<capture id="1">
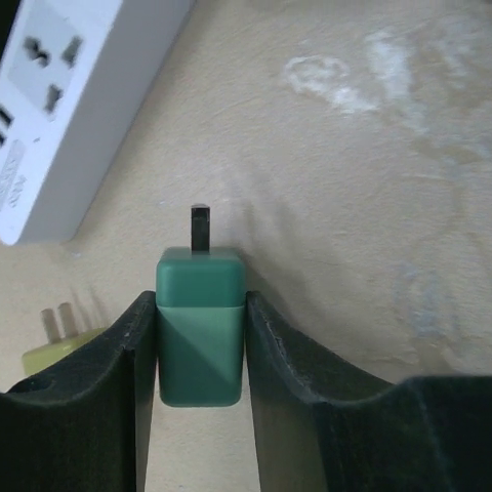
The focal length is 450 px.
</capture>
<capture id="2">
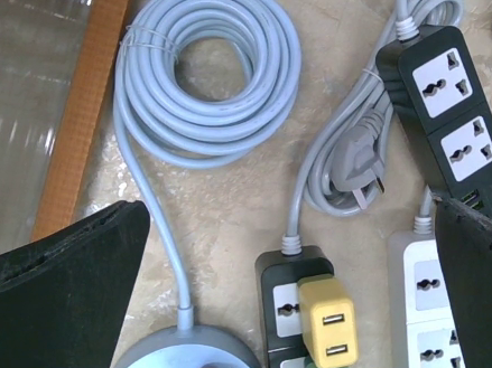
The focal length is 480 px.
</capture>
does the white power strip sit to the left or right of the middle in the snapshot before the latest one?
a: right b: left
b
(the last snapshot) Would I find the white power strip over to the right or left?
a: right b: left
a
